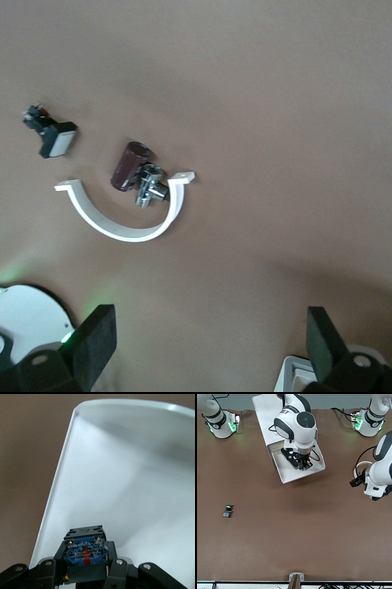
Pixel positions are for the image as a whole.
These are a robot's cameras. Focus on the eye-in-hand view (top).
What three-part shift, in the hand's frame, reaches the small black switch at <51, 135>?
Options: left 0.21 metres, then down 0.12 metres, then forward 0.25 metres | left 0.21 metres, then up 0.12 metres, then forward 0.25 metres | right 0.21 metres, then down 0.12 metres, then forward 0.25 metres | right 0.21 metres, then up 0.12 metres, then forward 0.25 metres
left 0.21 metres, then up 0.12 metres, then forward 0.25 metres
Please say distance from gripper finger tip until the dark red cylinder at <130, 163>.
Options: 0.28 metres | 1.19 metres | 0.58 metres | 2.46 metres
0.28 metres
